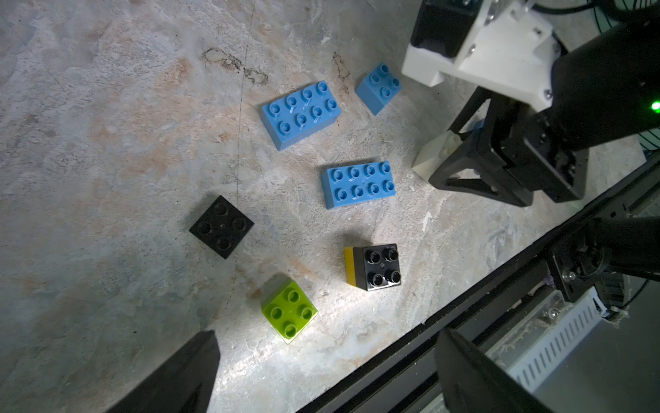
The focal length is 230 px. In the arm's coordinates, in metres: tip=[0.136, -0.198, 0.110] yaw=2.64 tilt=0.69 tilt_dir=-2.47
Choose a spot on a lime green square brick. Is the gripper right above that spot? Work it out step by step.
Lime green square brick: at (289, 313)
Where the gripper would land: (292, 300)
Error right in the picture ≈ -0.002 m
Error up in the picture ≈ -0.009 m
Picture right, in the arm's axes = (cos(yaw), sin(yaw)) = (cos(2.64), sin(2.64)) = (-0.877, 0.481)
Picture up, in the arm's axes = (-sin(yaw), cos(yaw)) = (-0.481, -0.877)
Move = error right · picture right + error up · picture up = -0.002 · (-0.877, 0.481) + (-0.009) · (-0.481, -0.877) = (0.006, 0.007) m
New position = tip + move = (0.136, -0.198) + (0.006, 0.007) = (0.142, -0.191) m
Distance to move = √(0.006² + 0.007²) = 0.009 m
Lined up (within 0.02 m)? 0.009 < 0.02, so yes
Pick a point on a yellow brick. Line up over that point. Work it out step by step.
Yellow brick: at (351, 266)
Where the gripper would land: (292, 300)
Error right in the picture ≈ 0.052 m
Error up in the picture ≈ 0.021 m
Picture right, in the arm's axes = (cos(yaw), sin(yaw)) = (cos(2.64), sin(2.64)) = (-0.877, 0.481)
Picture up, in the arm's axes = (-sin(yaw), cos(yaw)) = (-0.481, -0.877)
Move = error right · picture right + error up · picture up = 0.052 · (-0.877, 0.481) + 0.021 · (-0.481, -0.877) = (-0.056, 0.007) m
New position = tip + move = (0.136, -0.198) + (-0.056, 0.007) = (0.080, -0.191) m
Distance to move = √((-0.056)² + 0.007²) = 0.056 m
Lined up before the move (within 0.02 m)? 0.056 ≥ 0.02, so no
